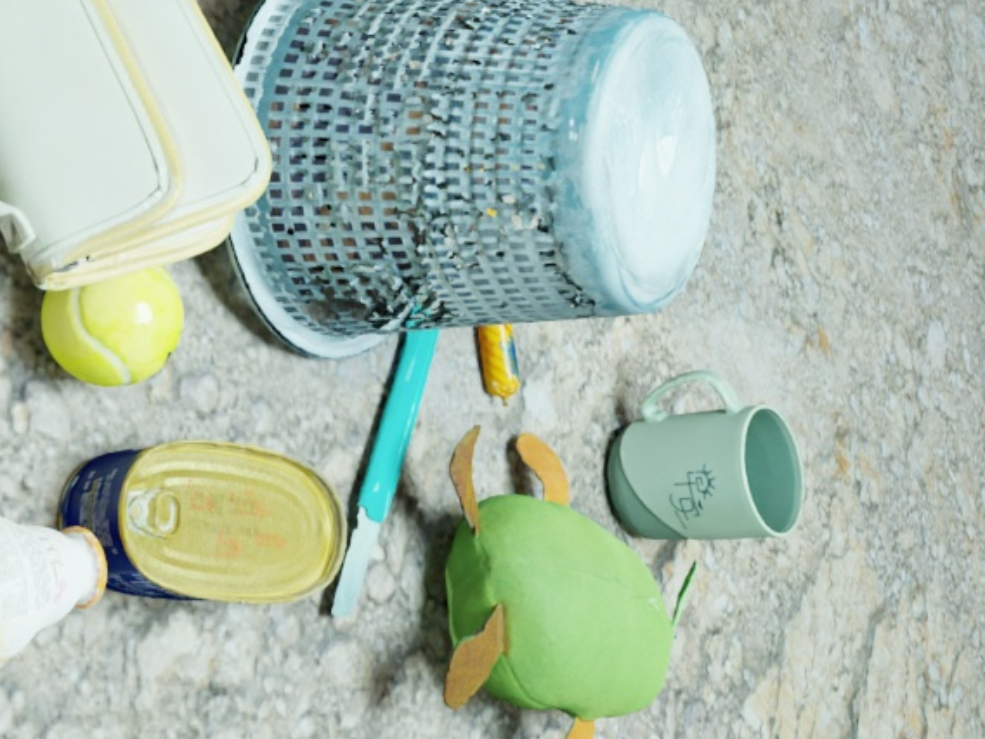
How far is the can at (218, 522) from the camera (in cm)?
76.3
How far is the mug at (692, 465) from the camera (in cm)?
105.3
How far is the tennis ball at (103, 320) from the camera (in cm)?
73.4
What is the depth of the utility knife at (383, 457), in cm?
89.7
